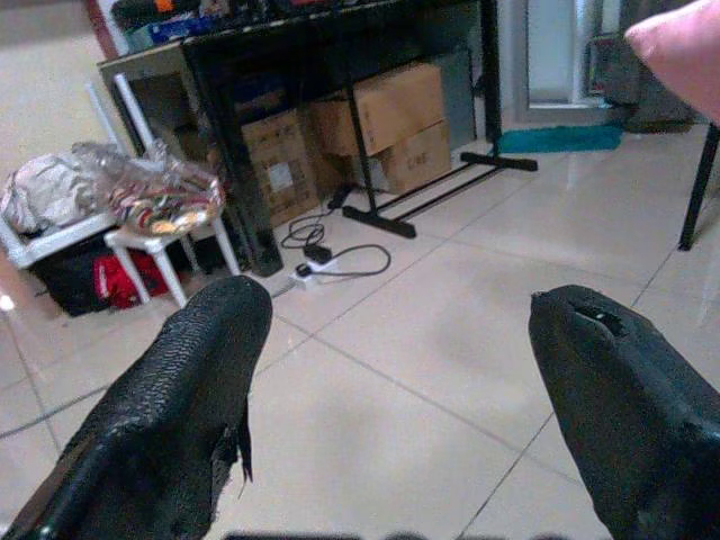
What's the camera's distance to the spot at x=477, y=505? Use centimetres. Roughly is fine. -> Roughly 69 cm.
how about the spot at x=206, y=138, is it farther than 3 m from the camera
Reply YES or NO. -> NO.
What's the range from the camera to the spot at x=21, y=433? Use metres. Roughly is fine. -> Roughly 0.99 m.
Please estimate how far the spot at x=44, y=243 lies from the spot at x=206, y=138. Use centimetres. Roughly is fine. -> Roughly 54 cm.
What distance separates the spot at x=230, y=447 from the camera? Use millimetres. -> Roughly 72 mm.
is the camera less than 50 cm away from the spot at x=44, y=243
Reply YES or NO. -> NO.
